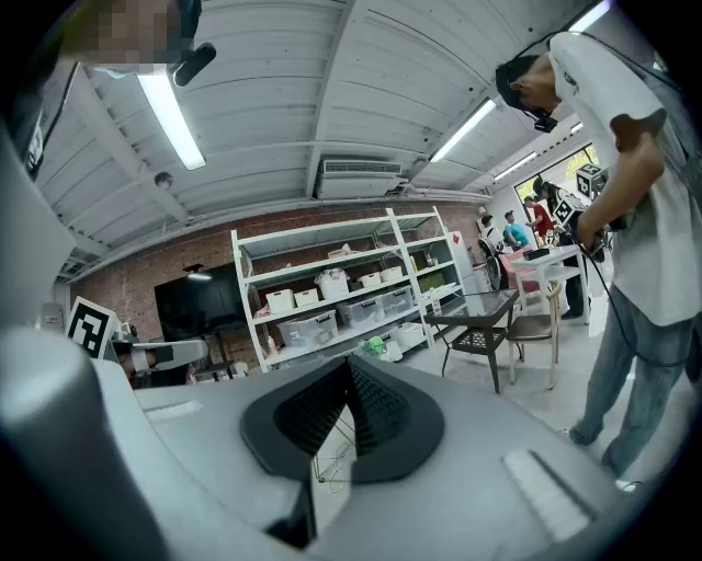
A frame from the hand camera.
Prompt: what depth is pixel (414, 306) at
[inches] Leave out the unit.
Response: 81.0

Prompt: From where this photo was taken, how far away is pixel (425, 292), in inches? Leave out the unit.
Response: 95.3

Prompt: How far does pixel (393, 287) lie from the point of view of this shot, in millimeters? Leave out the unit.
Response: 2563

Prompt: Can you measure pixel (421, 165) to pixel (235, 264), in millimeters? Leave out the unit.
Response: 3248

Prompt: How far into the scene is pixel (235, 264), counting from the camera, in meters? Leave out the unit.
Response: 1.671

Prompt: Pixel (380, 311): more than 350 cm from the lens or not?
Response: No

